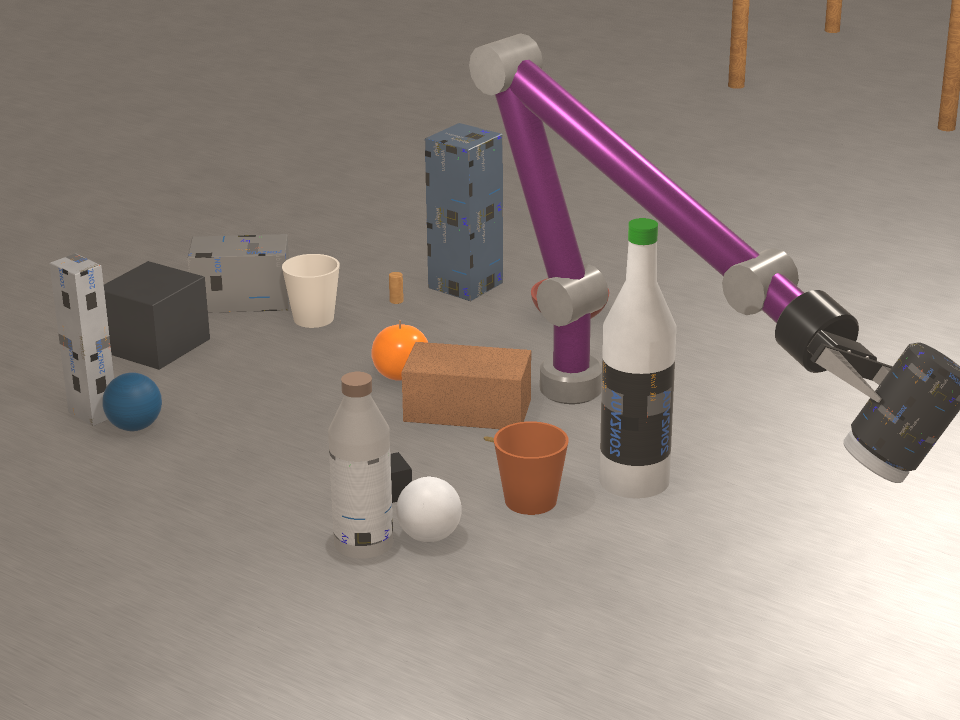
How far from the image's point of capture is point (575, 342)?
83.47 inches

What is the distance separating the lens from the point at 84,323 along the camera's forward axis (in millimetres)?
2050

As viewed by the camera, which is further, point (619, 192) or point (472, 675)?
point (619, 192)

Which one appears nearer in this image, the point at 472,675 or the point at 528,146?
the point at 472,675

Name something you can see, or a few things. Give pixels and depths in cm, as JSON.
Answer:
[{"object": "cup", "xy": [312, 288], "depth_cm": 229.5}, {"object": "cylinder", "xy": [396, 287], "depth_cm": 237.8}]

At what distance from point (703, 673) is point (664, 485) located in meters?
0.322

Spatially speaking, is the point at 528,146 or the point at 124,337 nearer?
the point at 528,146

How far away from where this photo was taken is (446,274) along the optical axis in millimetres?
2402

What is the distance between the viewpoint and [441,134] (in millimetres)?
2347

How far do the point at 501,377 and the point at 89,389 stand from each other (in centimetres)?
46.9

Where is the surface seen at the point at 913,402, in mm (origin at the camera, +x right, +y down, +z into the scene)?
(421, 41, 1782)

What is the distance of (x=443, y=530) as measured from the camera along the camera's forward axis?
1855 millimetres

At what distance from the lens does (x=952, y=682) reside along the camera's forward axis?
5.474 ft

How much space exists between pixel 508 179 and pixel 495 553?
3.365 feet

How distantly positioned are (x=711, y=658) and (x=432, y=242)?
2.823 ft

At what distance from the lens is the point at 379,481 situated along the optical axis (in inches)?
71.86

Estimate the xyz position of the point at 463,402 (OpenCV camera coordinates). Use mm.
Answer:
(-19, 48, 2083)

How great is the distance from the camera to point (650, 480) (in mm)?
1949
